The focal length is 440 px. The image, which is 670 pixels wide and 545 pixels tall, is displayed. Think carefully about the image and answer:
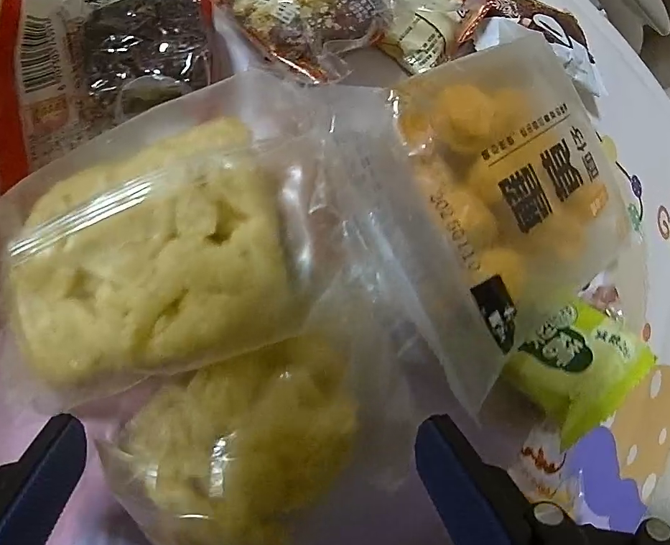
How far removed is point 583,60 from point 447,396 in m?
0.167

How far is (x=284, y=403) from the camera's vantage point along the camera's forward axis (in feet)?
0.325

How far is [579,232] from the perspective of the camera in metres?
0.118

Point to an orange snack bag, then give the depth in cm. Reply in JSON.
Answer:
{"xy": [500, 187], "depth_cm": 10.5}

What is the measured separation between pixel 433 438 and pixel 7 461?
0.400ft

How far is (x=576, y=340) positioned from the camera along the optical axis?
117 millimetres

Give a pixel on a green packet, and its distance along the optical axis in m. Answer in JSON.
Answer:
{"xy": [579, 367], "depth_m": 0.111}

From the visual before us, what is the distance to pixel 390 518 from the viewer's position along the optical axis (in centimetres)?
13.9

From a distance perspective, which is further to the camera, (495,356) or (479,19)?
(479,19)

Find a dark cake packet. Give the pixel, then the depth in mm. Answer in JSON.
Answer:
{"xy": [141, 43], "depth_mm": 103}

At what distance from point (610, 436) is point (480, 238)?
16.2 cm

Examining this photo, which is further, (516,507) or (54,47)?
(54,47)

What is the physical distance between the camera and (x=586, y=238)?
4.75 inches

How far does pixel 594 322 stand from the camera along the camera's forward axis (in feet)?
0.398

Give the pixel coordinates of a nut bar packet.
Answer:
(306, 7)

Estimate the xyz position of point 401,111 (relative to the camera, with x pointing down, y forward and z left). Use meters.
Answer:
(-0.039, 0.103, -0.017)

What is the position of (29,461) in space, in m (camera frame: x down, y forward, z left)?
(0.038, 0.067, 0.060)

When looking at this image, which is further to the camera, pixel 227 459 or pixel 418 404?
pixel 418 404

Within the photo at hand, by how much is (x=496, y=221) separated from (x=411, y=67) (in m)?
0.067

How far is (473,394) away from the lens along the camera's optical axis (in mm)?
115

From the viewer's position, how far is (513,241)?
4.17 inches
